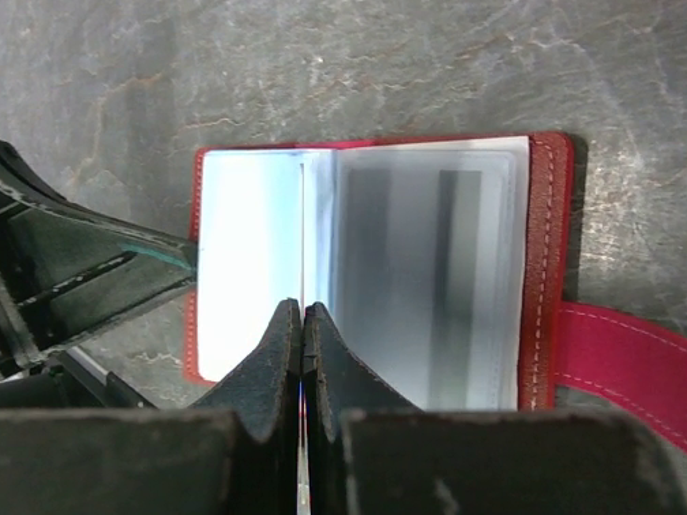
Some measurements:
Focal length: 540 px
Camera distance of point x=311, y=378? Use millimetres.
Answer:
Depth: 94 millimetres.
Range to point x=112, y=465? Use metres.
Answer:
It's about 0.032 metres away.
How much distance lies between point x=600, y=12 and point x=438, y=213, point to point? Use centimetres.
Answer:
About 6.1 centimetres, straight-line.
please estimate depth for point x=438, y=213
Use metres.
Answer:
Roughly 0.154 metres.
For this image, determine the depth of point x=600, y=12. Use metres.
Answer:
Close to 0.126 metres.
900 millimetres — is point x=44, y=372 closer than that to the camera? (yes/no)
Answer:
Yes
